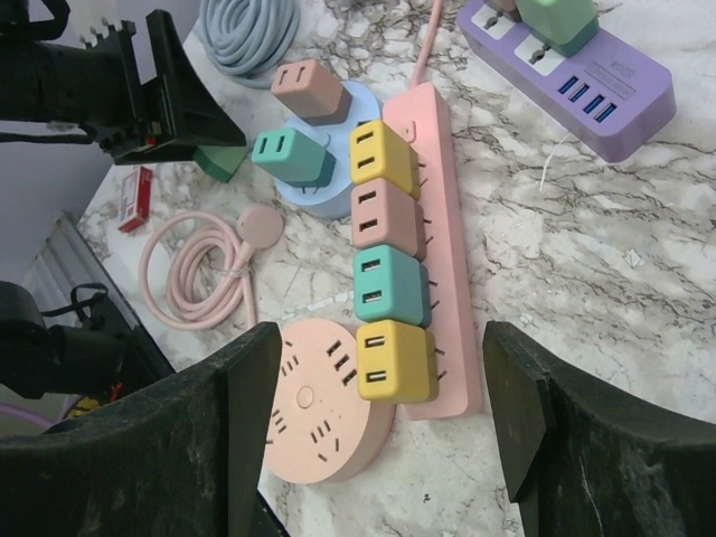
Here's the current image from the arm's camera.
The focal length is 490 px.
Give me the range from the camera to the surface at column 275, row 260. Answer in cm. 42.4 centimeters
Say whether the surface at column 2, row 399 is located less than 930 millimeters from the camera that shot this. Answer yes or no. yes
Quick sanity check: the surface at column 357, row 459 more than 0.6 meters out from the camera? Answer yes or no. no
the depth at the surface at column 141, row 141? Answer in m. 0.401 meters
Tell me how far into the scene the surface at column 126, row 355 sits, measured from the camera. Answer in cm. 49.6 centimeters
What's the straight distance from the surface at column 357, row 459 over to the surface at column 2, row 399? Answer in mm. 522 millimeters
